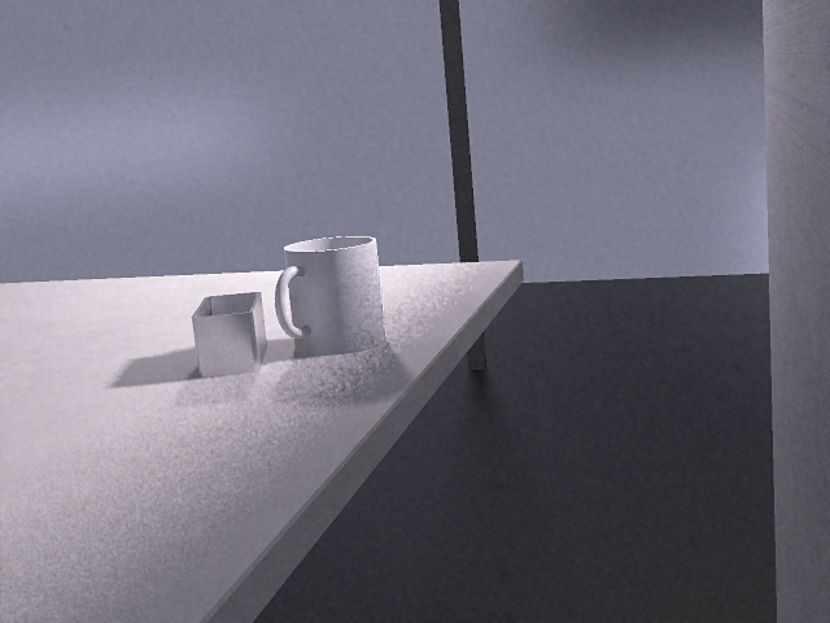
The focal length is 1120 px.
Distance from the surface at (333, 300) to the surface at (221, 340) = 11.1 cm
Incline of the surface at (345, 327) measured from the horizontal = 90°
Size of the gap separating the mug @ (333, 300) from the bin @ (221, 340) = 1.9 cm
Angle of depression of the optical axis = 12°
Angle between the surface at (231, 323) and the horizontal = 90°
